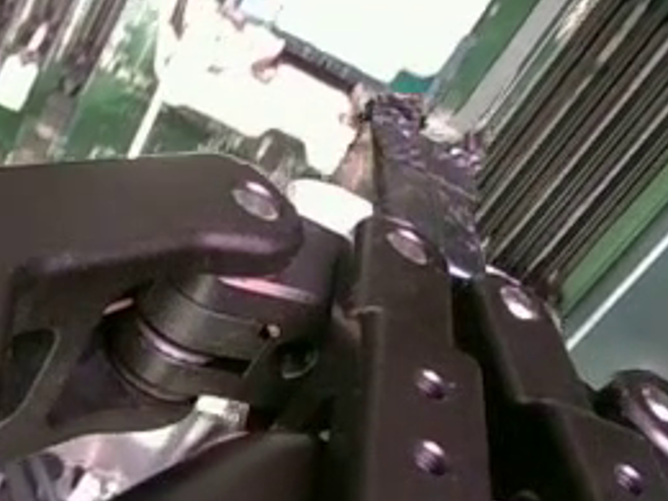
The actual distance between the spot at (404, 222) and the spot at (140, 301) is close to 0.037 metres.
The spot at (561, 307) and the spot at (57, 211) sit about 0.182 metres from each other.
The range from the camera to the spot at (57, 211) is 0.096 metres.
